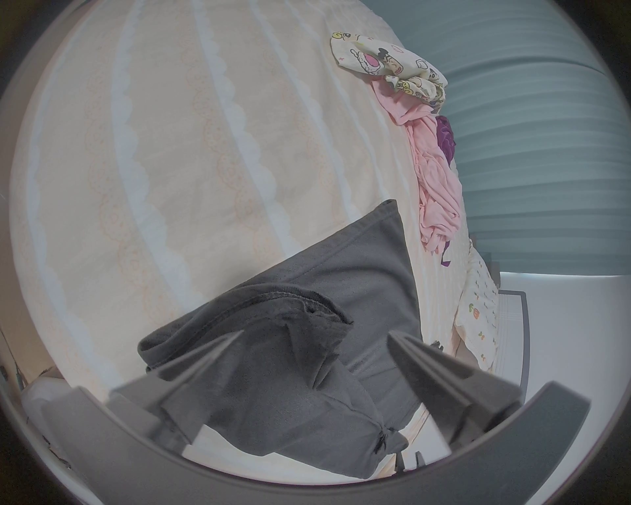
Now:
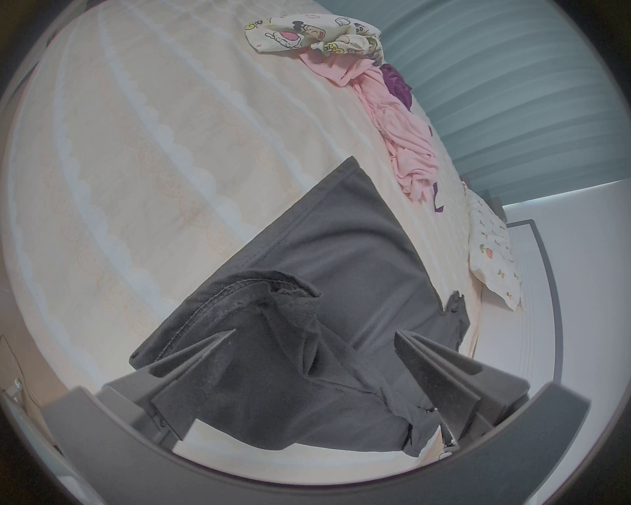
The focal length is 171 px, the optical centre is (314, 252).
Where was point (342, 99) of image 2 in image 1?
[396, 138]
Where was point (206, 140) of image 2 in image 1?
[277, 139]
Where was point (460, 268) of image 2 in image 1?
[446, 320]
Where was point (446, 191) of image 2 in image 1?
[455, 246]
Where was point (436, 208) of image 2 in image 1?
[442, 261]
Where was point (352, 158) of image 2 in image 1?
[394, 201]
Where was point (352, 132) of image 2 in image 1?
[397, 173]
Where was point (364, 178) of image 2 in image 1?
[398, 223]
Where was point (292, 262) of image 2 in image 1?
[323, 286]
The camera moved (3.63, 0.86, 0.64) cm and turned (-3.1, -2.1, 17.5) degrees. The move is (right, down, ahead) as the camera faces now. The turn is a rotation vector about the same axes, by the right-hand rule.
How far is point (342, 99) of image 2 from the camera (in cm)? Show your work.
Same point in image 1: (396, 138)
Lens distortion: too large to triangulate
Depth ≈ 22.2 cm
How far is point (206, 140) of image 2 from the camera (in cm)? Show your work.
Same point in image 1: (277, 139)
Lens distortion: too large to triangulate
Depth ≈ 10.9 cm
